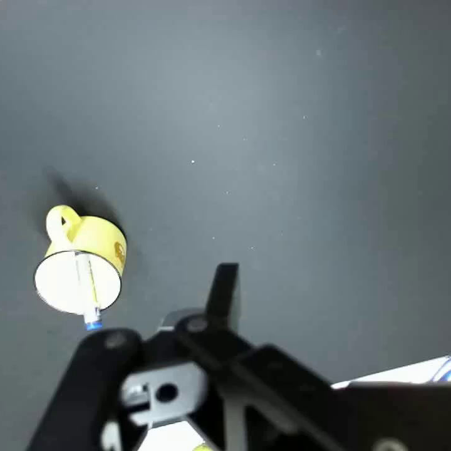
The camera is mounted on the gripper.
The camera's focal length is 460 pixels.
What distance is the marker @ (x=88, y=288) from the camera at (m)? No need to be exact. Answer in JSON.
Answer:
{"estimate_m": 0.54}
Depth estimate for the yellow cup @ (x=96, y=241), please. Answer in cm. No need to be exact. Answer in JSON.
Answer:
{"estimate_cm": 54}
